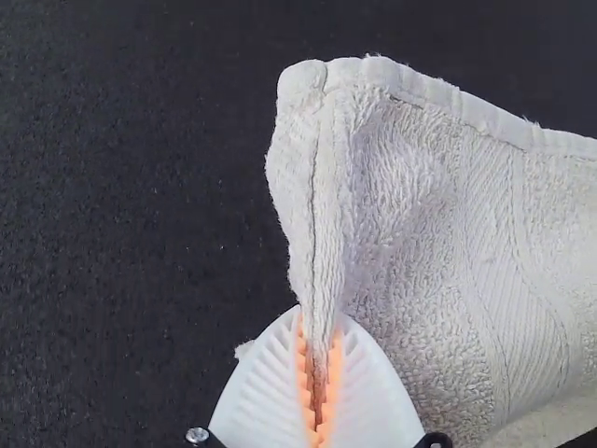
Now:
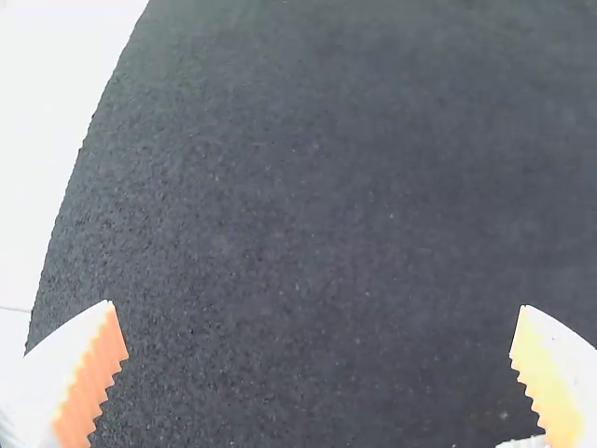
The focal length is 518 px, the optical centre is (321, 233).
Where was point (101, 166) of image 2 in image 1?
out of view
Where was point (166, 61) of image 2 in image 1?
out of view
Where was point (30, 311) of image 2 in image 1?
out of view
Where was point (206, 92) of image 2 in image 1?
out of view
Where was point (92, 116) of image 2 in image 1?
out of view
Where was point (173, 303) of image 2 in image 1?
out of view
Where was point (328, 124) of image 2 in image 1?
out of view
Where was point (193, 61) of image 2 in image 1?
out of view
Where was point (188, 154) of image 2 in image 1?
out of view
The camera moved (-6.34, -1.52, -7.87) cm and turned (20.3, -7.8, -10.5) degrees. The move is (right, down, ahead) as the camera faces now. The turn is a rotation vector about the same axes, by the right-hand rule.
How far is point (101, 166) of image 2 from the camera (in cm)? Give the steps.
Match in image 1: out of view, so can't triangulate
Estimated depth ≈ 34.3 cm
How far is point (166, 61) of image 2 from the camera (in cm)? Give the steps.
Match in image 1: out of view, so can't triangulate
Estimated depth ≈ 41.4 cm
